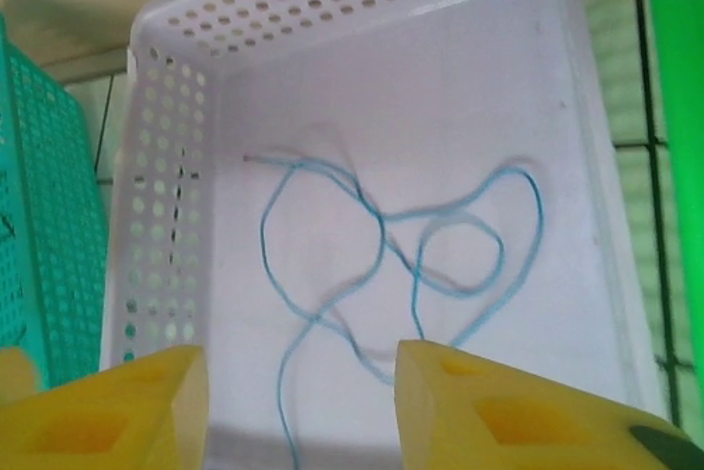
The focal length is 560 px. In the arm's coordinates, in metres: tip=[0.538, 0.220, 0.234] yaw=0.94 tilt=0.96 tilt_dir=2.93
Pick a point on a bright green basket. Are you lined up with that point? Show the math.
Bright green basket: at (696, 105)
Going straight down, the gripper lands at: (526, 380)
Error right in the image ≈ 0.081 m
Error up in the image ≈ 0.080 m
Image right, in the arm's axes = (cos(yaw), sin(yaw)) = (cos(0.94), sin(0.94)) = (0.590, 0.808)
Image up, in the arm's axes = (-sin(yaw), cos(yaw)) = (-0.808, 0.590)
Move = error right * image right + error up * image up = 0.081 * (0.590, 0.808) + 0.080 * (-0.808, 0.590) = (-0.017, 0.113) m
Target = tip + move = (0.538, 0.220) + (-0.017, 0.113) = (0.521, 0.333) m
Length of the move = sqrt((-0.017)^2 + 0.113^2) = 0.114 m
Lined up (within 0.02 m)? 0.114 >= 0.02, so no
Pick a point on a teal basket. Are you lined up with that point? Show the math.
Teal basket: at (51, 176)
Going straight down, the gripper lands at: (526, 380)
Error right in the image ≈ -0.279 m
Error up in the image ≈ 0.139 m
Image right, in the arm's axes = (cos(yaw), sin(yaw)) = (cos(0.94), sin(0.94)) = (0.590, 0.808)
Image up, in the arm's axes = (-sin(yaw), cos(yaw)) = (-0.808, 0.590)
Move = error right * image right + error up * image up = -0.279 * (0.590, 0.808) + 0.139 * (-0.808, 0.590) = (-0.277, -0.143) m
Target = tip + move = (0.538, 0.220) + (-0.277, -0.143) = (0.261, 0.077) m
Length of the move = sqrt((-0.277)^2 + (-0.143)^2) = 0.312 m
Lined up (within 0.02 m)? 0.312 >= 0.02, so no
